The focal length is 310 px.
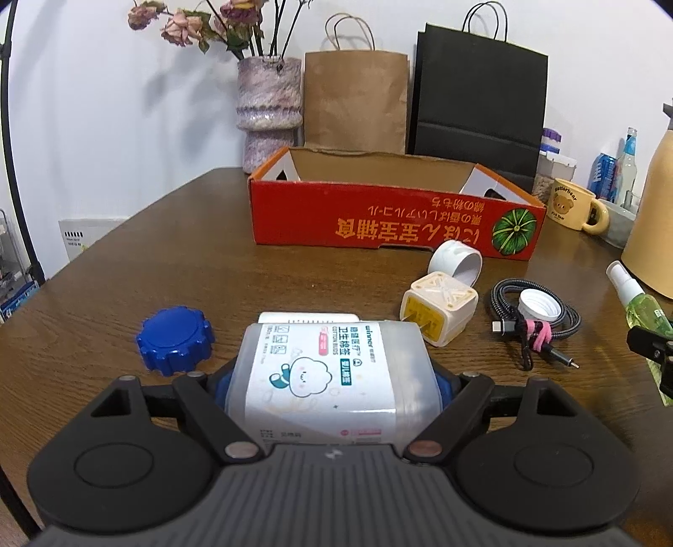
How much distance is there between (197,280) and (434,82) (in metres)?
0.489

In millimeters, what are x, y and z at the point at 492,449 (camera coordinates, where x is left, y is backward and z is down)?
(-34, -55, 36)

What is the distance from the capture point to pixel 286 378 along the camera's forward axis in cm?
10.1

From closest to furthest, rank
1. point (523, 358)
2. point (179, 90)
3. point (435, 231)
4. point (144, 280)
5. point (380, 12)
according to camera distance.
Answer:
point (523, 358) → point (144, 280) → point (435, 231) → point (380, 12) → point (179, 90)

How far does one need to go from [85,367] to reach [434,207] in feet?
1.073

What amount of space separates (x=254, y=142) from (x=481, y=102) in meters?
0.427

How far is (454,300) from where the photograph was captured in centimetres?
19.4

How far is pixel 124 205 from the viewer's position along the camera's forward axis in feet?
2.499

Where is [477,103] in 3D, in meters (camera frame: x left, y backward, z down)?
(-0.253, -0.452, -0.314)

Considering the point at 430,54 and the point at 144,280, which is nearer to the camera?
the point at 144,280

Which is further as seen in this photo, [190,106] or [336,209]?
[190,106]

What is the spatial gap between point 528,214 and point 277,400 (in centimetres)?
31.9

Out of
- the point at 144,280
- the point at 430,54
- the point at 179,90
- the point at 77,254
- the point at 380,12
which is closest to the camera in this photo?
the point at 144,280

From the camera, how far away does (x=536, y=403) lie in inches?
2.85

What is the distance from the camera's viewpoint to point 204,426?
6.6 cm

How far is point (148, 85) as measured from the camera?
0.574m

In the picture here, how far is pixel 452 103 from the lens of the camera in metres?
0.461

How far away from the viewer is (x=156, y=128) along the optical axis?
0.638 meters

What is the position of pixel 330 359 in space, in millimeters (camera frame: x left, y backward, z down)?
(2, -108, 27)

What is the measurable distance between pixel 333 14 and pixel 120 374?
69.4 centimetres

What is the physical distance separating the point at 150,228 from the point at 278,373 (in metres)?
0.350

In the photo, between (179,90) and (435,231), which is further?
(179,90)

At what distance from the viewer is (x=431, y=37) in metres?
0.406
